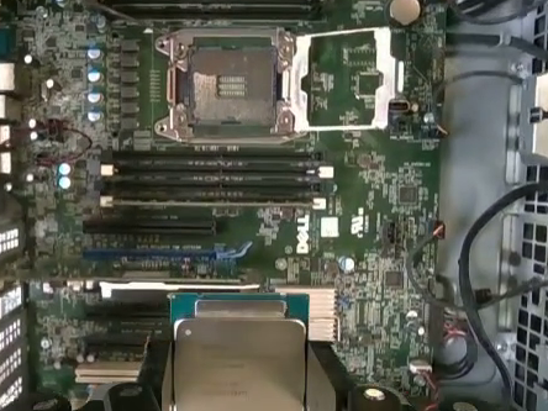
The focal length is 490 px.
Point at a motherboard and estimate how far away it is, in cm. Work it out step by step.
Pixel: (232, 132)
Opposite edges: (15, 171), (437, 171)
Size in the image = 437 - 15 = 422 px
Physical size: about 28.9 cm
Distance = focal length * physical size / size in the image = 490 * 28.9 / 422 = 33.6 cm
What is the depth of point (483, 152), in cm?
34.7
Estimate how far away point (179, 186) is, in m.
0.331
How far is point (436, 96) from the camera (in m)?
0.322
